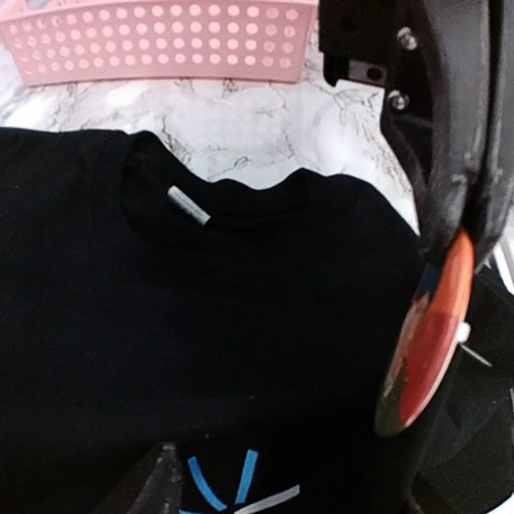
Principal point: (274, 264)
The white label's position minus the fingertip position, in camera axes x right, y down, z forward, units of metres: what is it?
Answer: (-0.061, -0.094, 0.137)
